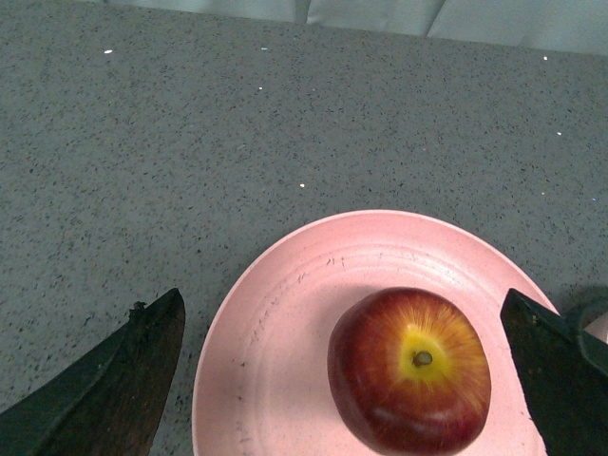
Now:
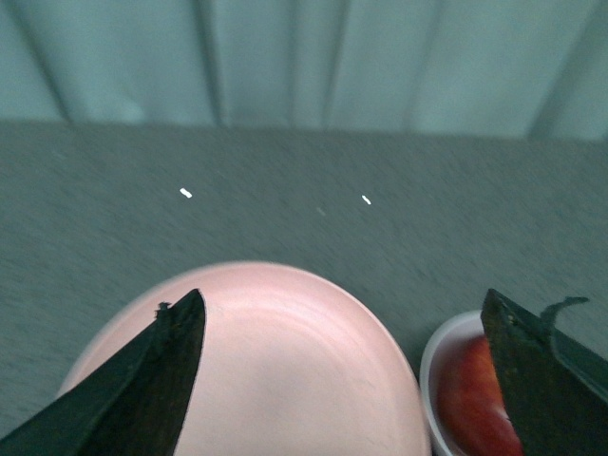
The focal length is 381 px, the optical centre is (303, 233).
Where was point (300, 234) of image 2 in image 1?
[416, 171]
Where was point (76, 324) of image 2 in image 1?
[173, 271]
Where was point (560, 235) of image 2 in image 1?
out of view
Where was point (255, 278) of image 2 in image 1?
[386, 228]
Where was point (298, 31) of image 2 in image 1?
out of view
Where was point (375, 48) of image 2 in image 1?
out of view
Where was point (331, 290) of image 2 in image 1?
[477, 247]
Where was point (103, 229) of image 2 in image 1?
[182, 152]
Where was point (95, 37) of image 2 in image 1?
out of view
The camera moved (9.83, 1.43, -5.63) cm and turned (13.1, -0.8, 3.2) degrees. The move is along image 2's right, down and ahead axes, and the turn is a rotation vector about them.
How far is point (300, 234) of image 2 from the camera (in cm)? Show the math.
Same point in image 1: (416, 171)
Lens distortion: small
With the camera's turn undone = (416, 171) rotated by (-13.1, 0.8, -3.2) degrees = (419, 252)
Shift in x = 419 − 300 = 119 px
Pixels from centre = 419 − 303 = 116 px
Depth = (focal length × move right − pixels from centre × move ahead) ÷ shift = (381 × 9.83 − 116 × (-5.63)) ÷ 119 = (3745.23 − (-653.08)) ÷ 119 = 4398.31 ÷ 119 = 37.0 cm
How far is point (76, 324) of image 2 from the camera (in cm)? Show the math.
Same point in image 1: (173, 271)
Lens distortion: small
With the camera's turn undone = (173, 271) rotated by (-13.1, 0.8, -3.2) degrees = (177, 370)
Shift in x = 177 − 76 = 101 px
Pixels from centre = 177 − 303 = -126 px
Depth = (focal length × move right − pixels from centre × move ahead) ÷ shift = (381 × 9.83 − (-126) × (-5.63)) ÷ 101 = (3745.23 − 709.38) ÷ 101 = 3035.85 ÷ 101 = 30.1 cm
